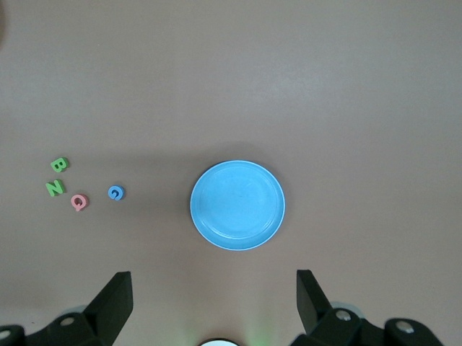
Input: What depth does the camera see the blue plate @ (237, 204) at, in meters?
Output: about 0.603 m
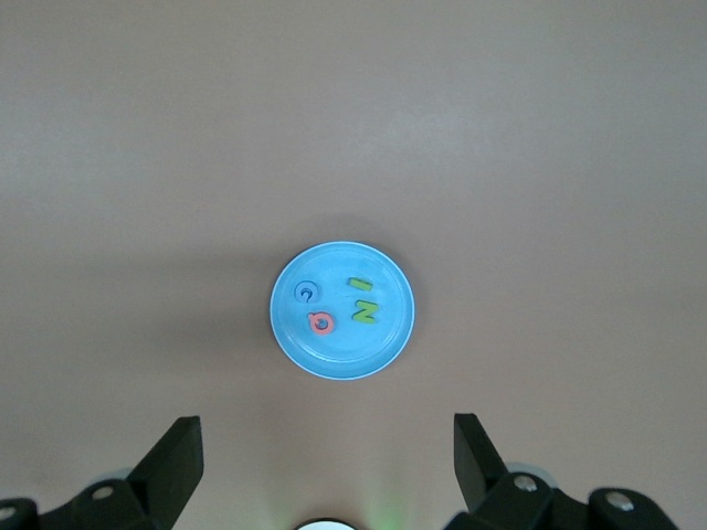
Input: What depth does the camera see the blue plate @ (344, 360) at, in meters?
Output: about 0.616 m
